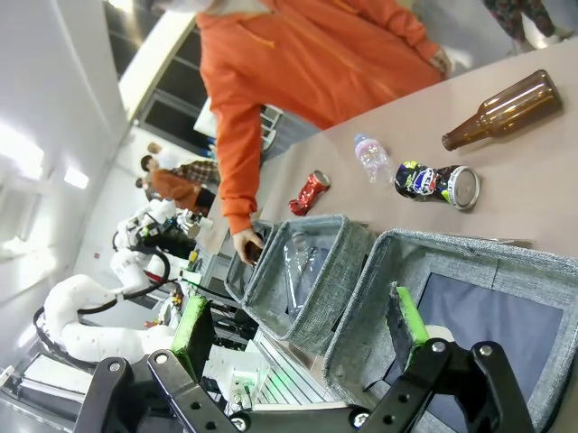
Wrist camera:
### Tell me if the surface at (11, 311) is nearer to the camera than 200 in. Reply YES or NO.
YES

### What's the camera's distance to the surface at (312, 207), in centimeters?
It's about 86.2 cm away.

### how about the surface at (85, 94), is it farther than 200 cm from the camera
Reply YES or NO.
YES

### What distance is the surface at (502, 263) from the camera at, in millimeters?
315 mm from the camera.

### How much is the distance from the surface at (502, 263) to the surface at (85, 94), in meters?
About 3.829 m, straight-line.

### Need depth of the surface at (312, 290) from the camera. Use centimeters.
47.3 cm or so.

